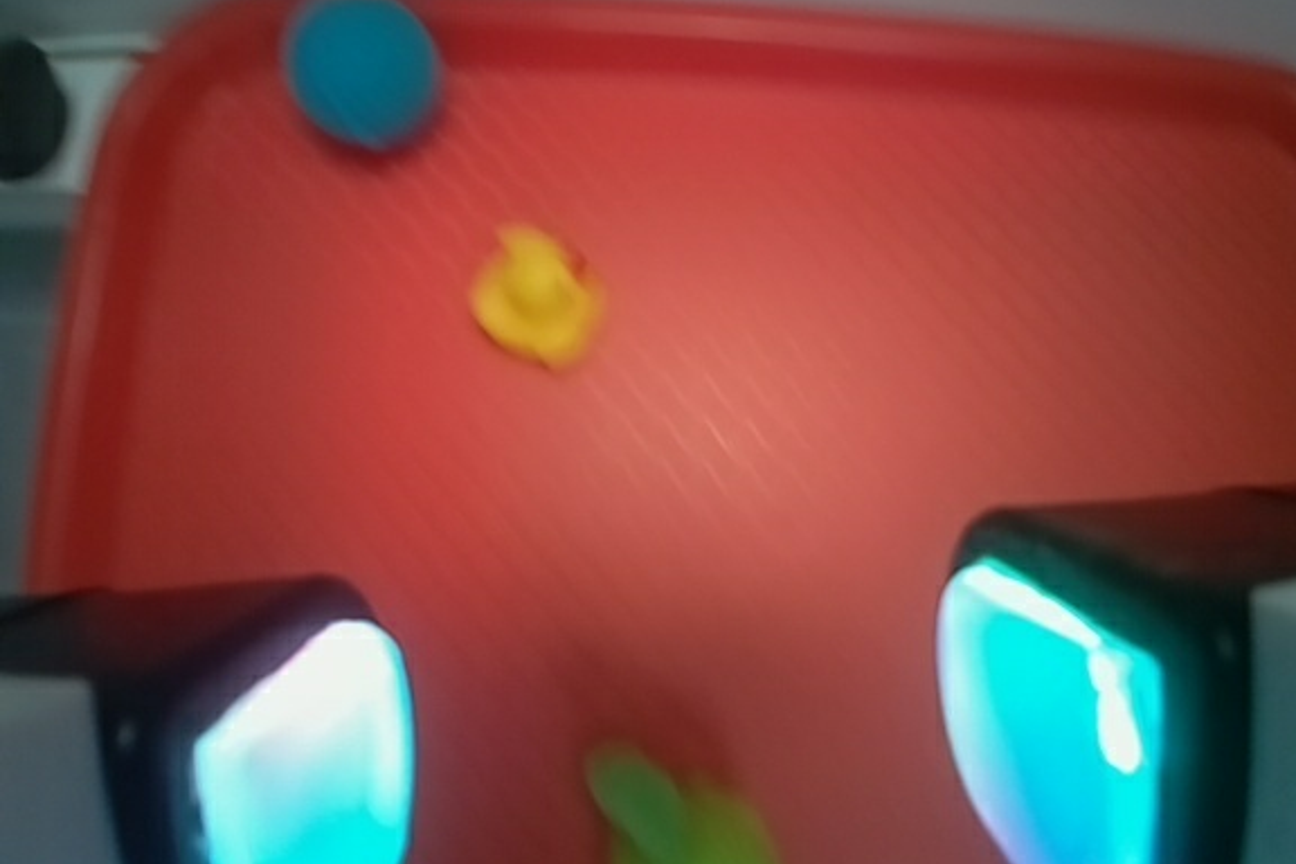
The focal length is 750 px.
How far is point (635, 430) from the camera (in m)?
0.218
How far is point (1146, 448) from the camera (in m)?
0.225
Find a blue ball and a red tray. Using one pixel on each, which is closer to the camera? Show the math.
Blue ball: at (363, 64), depth: about 20.7 cm
Red tray: at (932, 273), depth: about 23.2 cm
Comparison: 20.7 < 23.2
Closer: blue ball
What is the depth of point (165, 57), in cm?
21.8
